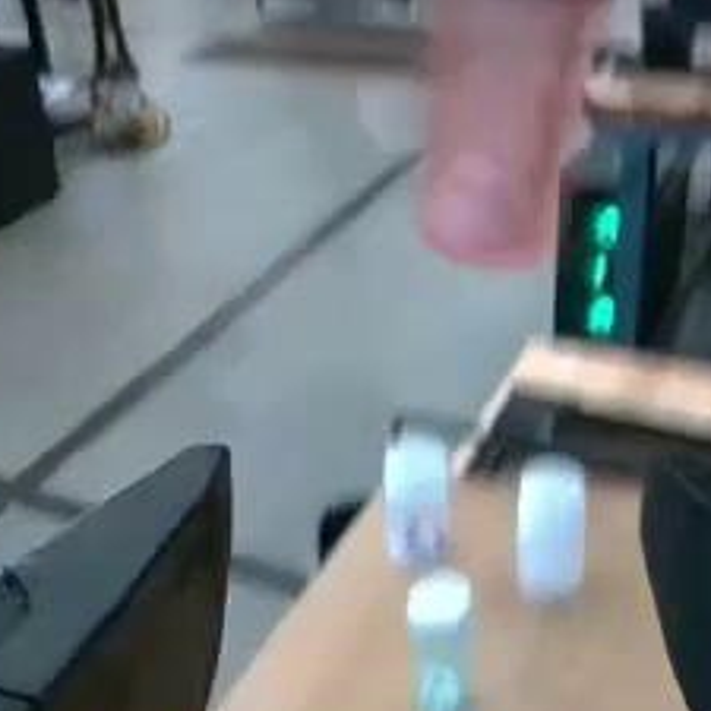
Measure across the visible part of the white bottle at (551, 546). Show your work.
Actual size ≈ 7.4 cm
Endpoints: (551, 456), (551, 601)
Size in pixels = 601 - 456 = 145 px
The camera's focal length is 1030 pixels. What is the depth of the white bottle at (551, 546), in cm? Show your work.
Distance from the camera = focal length * actual size / size in pixels = 1030 * 7.4 / 145 = 52.6 cm
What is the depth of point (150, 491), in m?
0.091
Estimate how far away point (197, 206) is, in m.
3.599
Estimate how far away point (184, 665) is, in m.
0.085
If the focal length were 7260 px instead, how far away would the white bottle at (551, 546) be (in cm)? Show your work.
Distance from the camera = focal length * actual size / size in pixels = 7260 * 7.4 / 145 = 370.5 cm
